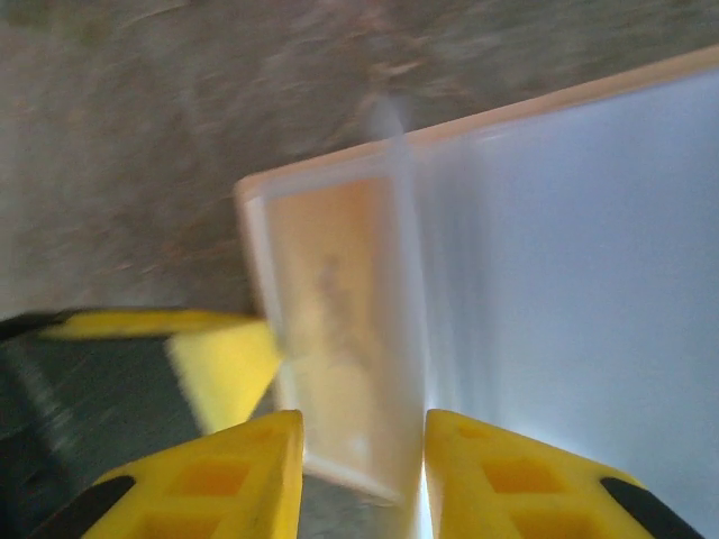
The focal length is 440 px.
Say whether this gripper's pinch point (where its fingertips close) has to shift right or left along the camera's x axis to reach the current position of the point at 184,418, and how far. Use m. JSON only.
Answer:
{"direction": "left", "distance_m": 0.046}

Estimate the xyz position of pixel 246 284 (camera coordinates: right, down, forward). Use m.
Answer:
(-0.044, 0.007, 0.165)

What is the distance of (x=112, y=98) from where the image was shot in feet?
0.67

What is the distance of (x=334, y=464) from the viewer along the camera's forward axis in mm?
150

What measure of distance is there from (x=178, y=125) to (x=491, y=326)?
5.74 inches

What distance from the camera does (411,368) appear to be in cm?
12.7

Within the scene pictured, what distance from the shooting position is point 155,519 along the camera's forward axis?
5.9 cm

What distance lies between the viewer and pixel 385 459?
5.41 inches

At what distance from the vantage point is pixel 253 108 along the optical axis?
0.494ft

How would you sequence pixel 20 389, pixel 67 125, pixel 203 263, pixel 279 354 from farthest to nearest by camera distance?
1. pixel 67 125
2. pixel 203 263
3. pixel 279 354
4. pixel 20 389

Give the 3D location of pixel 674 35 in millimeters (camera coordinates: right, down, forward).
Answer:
(59, -44, 83)

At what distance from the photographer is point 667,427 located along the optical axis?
0.299 ft

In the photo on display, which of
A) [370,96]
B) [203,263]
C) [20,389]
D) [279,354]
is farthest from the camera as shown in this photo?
[203,263]

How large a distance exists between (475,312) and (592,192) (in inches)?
1.54

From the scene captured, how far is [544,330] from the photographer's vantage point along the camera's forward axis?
101 millimetres

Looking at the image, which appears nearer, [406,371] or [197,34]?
[406,371]

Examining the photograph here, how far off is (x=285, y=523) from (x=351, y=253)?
0.08 metres

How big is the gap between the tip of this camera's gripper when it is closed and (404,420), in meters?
0.04

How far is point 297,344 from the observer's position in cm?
15.1

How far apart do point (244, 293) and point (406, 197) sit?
7.9 centimetres

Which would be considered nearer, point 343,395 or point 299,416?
point 299,416

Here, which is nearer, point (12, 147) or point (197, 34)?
point (197, 34)

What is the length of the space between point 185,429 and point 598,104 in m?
0.12

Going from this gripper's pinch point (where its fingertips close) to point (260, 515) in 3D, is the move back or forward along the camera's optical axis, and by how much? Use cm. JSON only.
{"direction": "back", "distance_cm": 3.4}

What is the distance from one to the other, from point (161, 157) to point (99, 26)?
0.08 meters

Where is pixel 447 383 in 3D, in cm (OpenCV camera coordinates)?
(2.3, 3.2, 12.0)

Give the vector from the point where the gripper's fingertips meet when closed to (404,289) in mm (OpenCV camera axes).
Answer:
(11, -29, 31)
